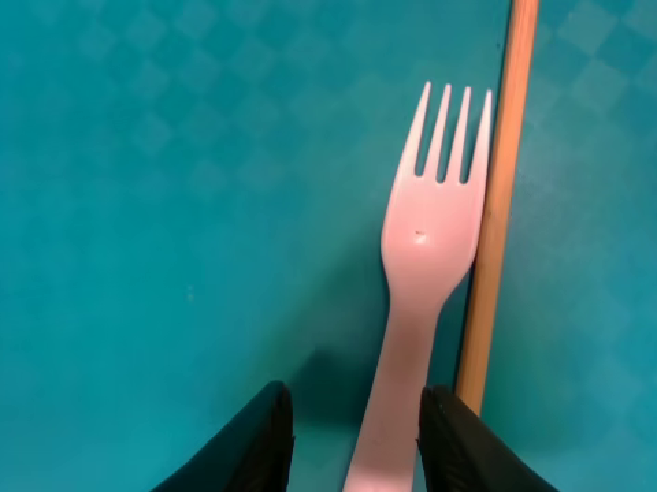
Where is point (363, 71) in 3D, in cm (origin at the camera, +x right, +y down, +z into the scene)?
(1.1, -5.3, 13.3)

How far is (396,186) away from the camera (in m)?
0.121

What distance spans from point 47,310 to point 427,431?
5.00 inches

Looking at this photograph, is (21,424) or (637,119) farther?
(21,424)

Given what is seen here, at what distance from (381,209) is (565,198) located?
51 millimetres

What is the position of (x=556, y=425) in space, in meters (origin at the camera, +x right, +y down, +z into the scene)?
(0.060, 0.047, 0.113)

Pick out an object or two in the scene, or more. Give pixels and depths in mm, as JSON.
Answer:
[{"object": "wooden chopstick", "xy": [503, 179], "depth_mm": 118}, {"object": "white plastic fork", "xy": [434, 246], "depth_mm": 117}]

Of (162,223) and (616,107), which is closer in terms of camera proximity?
(616,107)

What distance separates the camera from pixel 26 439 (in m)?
0.145

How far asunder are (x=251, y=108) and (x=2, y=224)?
9.5 cm

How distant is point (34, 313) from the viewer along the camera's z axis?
149 millimetres

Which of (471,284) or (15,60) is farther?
(15,60)

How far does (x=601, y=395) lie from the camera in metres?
0.111

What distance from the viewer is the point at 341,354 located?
0.126 m

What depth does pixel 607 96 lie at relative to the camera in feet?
0.385

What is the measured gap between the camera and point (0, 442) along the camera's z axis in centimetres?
14.7

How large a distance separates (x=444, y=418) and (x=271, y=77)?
11.1 centimetres

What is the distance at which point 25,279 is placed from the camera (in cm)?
15.1
